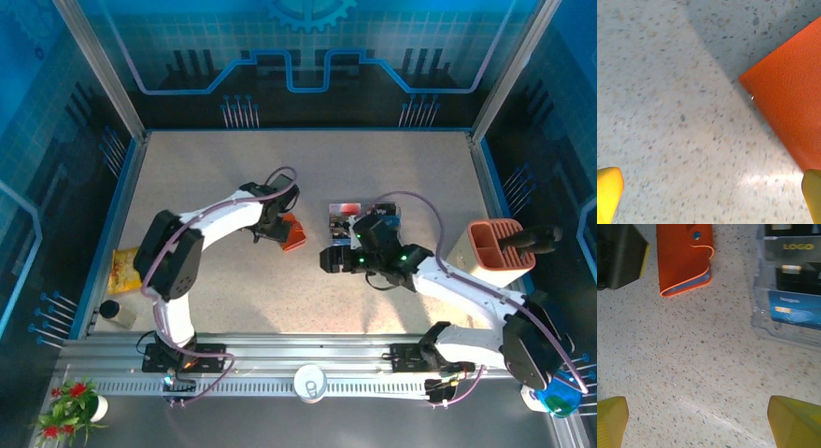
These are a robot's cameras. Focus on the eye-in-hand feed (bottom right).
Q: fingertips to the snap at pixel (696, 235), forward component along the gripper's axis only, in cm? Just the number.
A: 16.8
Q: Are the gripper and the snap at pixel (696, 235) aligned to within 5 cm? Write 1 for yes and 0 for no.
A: 0
